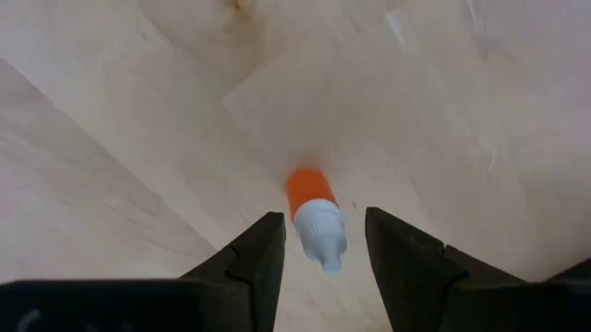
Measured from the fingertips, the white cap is 0.01 m away.
